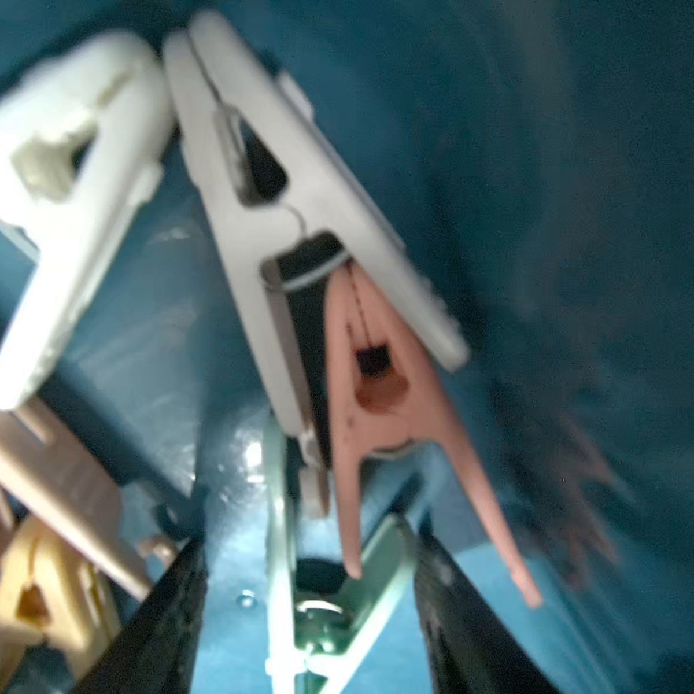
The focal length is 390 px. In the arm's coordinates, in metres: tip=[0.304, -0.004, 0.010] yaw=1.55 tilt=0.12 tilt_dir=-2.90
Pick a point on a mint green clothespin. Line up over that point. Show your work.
Mint green clothespin: at (335, 613)
Spot straight below the gripper: (302, 560)
Offset right in the picture ≈ 0.008 m
Offset up in the picture ≈ -0.007 m
Picture right, in the arm's axes = (cos(yaw), sin(yaw)) = (cos(1.55), sin(1.55)) = (0.021, 1.000)
Picture up, in the arm's axes = (-sin(yaw), cos(yaw)) = (-1.000, 0.021)
Move = offset right · picture right + offset up · picture up = 0.008 · (0.021, 1.000) + (-0.007) · (-1.000, 0.021) = (0.007, 0.008) m
Target = tip + move = (0.304, -0.004) + (0.007, 0.008) = (0.311, 0.004) m
Length of the move = √(0.007² + 0.008²) = 0.011 m
Already lined up (within 0.02 m)? 0.011 < 0.02, so yes
